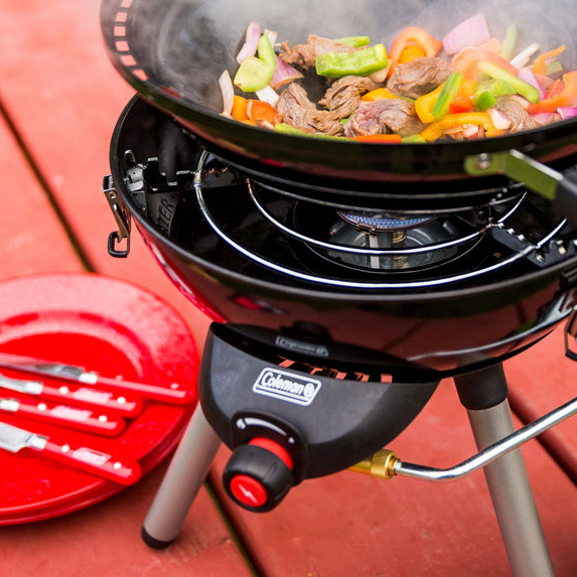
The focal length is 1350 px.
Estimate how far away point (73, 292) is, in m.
1.122
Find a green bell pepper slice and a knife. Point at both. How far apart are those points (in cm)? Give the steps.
Green bell pepper slice: at (352, 61), depth ≈ 93.4 cm
Knife: at (91, 378), depth ≈ 103.0 cm
Difference in the image plane ≈ 30.0 cm
Depth difference = 103.0 − 93.4 = 9.6 cm
Distance = √(difference in the image plane² + depth difference²) = √(30.0² + 9.6²) = 31.5 cm
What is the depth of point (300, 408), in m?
0.801
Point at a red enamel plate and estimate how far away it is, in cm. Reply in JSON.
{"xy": [40, 334], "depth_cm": 109.9}
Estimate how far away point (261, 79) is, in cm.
93.3
